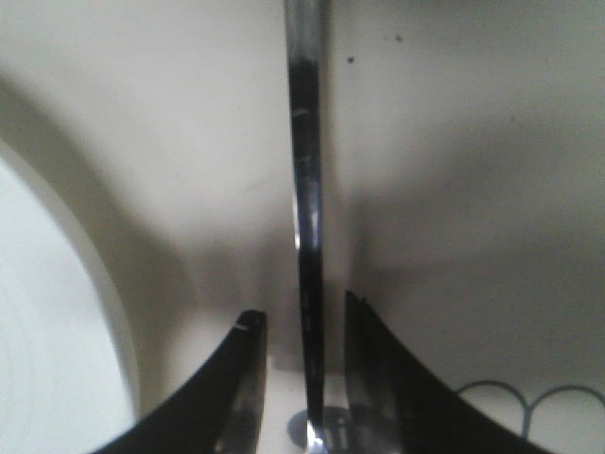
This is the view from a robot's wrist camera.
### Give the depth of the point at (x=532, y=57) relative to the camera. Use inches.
roughly 4.3 inches

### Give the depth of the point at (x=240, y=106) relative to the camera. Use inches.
roughly 4.7 inches

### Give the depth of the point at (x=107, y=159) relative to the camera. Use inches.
roughly 5.0 inches

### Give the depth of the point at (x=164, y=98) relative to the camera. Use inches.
roughly 4.8 inches

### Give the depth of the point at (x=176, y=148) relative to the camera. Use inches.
roughly 4.9 inches

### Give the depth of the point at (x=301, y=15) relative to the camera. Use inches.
roughly 4.4 inches

